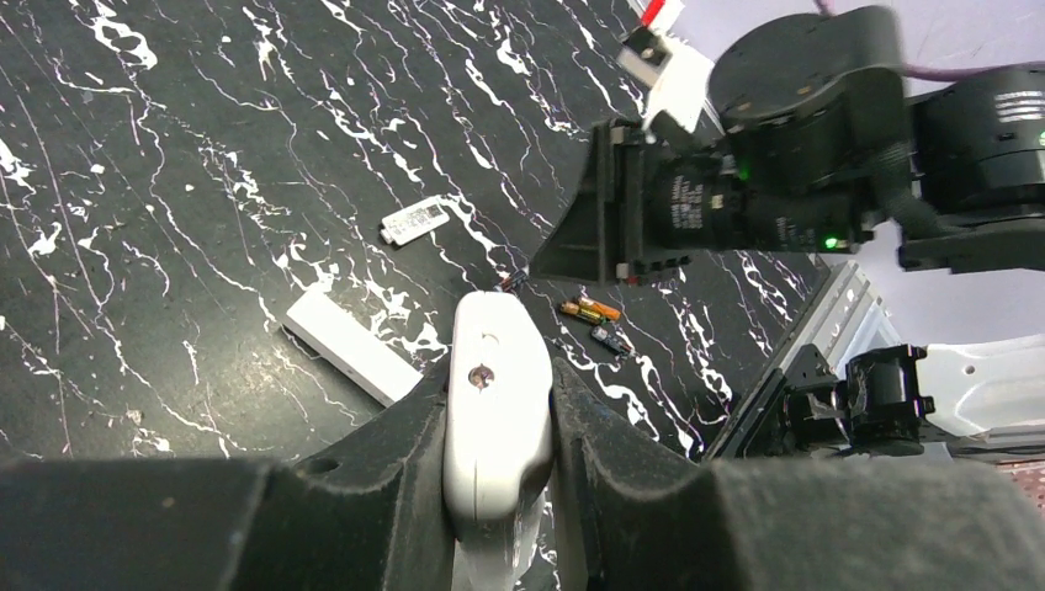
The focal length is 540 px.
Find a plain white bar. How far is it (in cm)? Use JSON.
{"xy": [321, 323], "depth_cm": 33.1}
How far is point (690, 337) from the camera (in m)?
0.529
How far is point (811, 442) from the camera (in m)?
0.532
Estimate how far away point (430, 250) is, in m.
0.417
